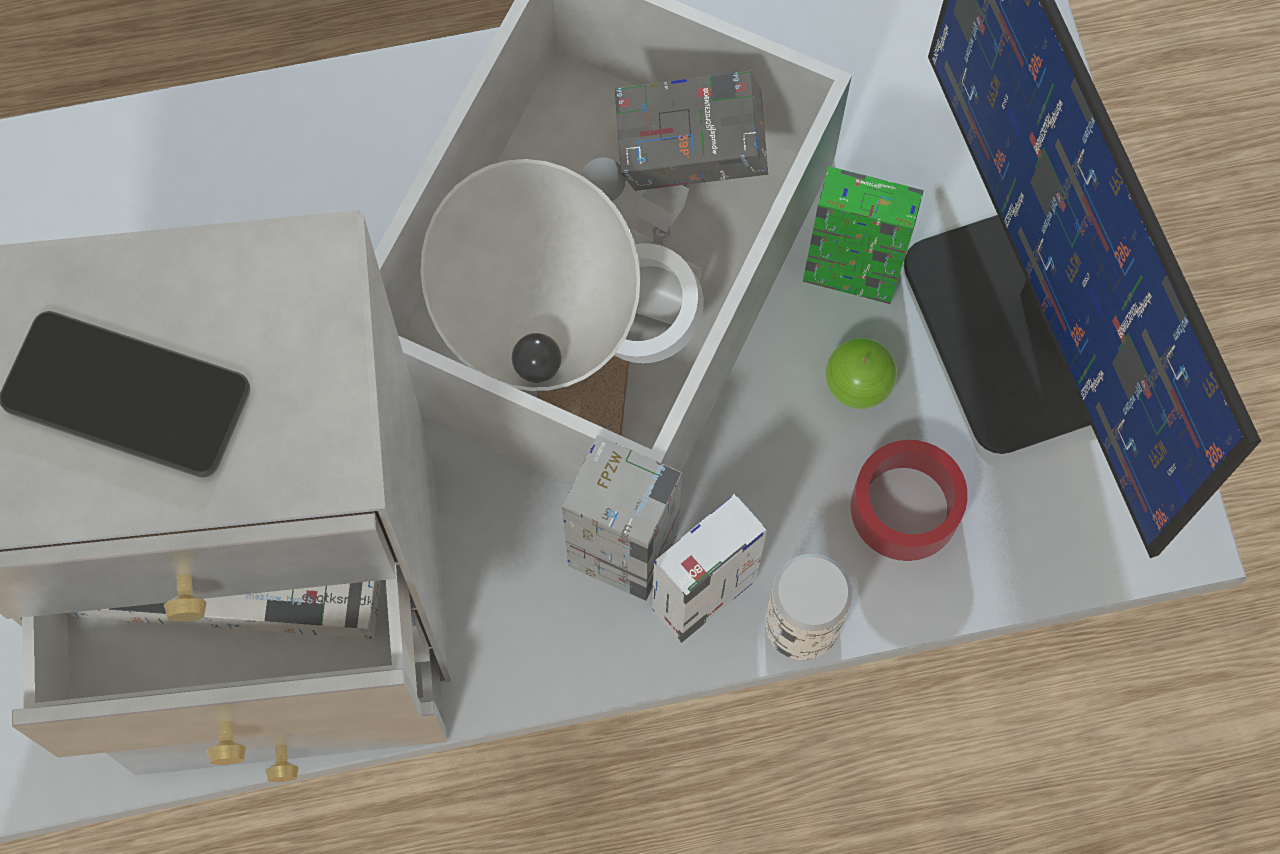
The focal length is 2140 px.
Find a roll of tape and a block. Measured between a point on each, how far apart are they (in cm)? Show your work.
Roll of tape: at (921, 462), depth ≈ 191.3 cm
Block: at (662, 205), depth ≈ 191.0 cm
Offset across the image ≈ 32.7 cm
Depth offset = 191.3 - 191.0 = 0.3 cm
Straight-line distance = √(offset across the image² + depth offset²) = √(32.7² + 0.3²) = 32.7 cm
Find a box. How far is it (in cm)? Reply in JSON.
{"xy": [621, 516], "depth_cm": 172.4}
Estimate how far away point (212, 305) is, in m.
1.407
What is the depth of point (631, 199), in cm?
201.7
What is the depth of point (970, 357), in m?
1.960
